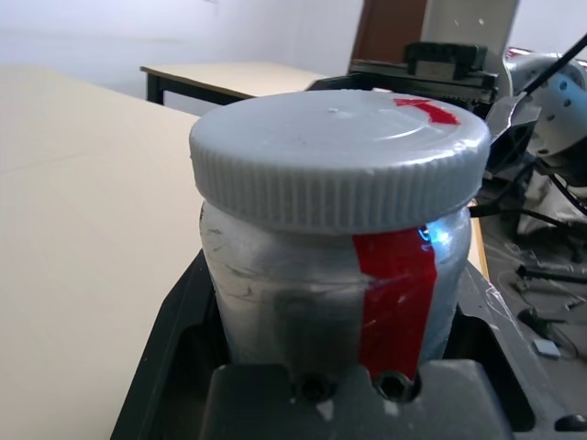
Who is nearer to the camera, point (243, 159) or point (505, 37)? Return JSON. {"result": "point (243, 159)"}
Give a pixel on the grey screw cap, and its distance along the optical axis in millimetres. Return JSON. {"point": [339, 156], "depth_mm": 59}
